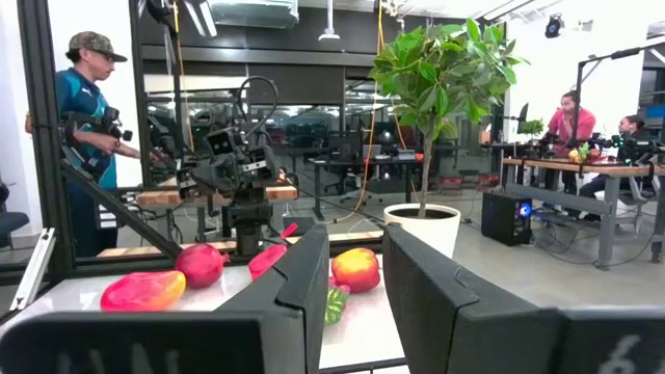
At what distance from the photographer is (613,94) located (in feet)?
10.708

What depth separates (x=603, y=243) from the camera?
2.487 meters

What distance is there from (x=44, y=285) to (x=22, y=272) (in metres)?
0.076

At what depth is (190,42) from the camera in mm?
3529

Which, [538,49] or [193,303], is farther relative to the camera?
[538,49]

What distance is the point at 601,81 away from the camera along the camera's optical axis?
126.59 inches

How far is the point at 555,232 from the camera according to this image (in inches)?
124.73

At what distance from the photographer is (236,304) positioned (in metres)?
0.060

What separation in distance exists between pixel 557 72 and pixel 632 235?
2.265 m

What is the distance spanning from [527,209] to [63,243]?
3.273 m

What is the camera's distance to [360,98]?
4.039 meters

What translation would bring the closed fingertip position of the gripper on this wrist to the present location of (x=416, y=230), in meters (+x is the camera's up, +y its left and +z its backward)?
(-0.054, -0.127, -0.436)

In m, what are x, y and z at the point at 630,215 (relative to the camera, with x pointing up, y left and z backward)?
(-0.254, -2.506, -2.790)

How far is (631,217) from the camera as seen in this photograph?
278.2 centimetres

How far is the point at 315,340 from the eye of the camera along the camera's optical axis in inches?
2.77

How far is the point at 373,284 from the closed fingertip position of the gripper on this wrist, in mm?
464

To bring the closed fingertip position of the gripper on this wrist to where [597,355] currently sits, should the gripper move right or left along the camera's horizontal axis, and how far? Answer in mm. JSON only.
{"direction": "right", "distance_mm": 18}

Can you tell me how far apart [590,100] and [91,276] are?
4.035 m

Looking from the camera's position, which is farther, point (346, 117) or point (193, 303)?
point (346, 117)

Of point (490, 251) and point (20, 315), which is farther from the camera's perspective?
point (490, 251)

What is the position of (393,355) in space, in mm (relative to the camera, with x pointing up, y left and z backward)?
(-192, -71, -379)

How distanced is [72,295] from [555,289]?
245.1cm

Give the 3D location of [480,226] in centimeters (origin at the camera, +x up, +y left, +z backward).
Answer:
(-42.6, -153.3, -344.0)

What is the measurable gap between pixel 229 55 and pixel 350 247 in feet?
11.406

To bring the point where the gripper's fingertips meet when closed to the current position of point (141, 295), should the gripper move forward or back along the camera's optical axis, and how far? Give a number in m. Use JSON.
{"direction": "forward", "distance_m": 0.381}

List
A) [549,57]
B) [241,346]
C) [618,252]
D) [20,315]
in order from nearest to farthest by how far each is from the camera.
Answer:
[241,346] → [20,315] → [618,252] → [549,57]

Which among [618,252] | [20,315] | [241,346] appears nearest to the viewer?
[241,346]
